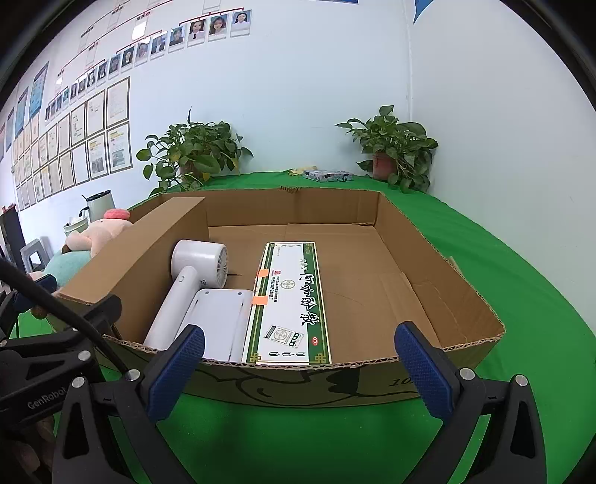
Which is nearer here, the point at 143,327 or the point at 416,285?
the point at 143,327

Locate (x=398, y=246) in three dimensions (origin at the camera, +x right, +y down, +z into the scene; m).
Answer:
(0.149, -0.019, 0.319)

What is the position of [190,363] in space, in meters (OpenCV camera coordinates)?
(-0.048, 0.047, 0.087)

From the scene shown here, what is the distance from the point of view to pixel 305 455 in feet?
0.374

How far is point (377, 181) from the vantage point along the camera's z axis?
101.2 centimetres

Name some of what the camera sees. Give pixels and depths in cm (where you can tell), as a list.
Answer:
- open carton (412, 248): 27.1 cm
- white hair dryer (194, 279): 22.6 cm
- flat white case (220, 320): 19.0 cm
- green table (522, 283)
- green-edged box (292, 305): 19.0 cm

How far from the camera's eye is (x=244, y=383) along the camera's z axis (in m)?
0.120

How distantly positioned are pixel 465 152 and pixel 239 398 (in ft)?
2.971

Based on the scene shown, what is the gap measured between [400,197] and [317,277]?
68.0 centimetres

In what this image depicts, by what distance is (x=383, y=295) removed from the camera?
0.850ft

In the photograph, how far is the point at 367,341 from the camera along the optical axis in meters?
0.200

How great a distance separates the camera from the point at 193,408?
13.8 centimetres

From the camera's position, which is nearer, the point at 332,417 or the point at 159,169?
the point at 332,417

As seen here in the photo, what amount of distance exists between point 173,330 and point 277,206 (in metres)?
0.307

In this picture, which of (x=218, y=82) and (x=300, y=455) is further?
(x=218, y=82)

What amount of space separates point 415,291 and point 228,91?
1256 mm

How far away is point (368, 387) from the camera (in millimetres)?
122

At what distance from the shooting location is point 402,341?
0.096m
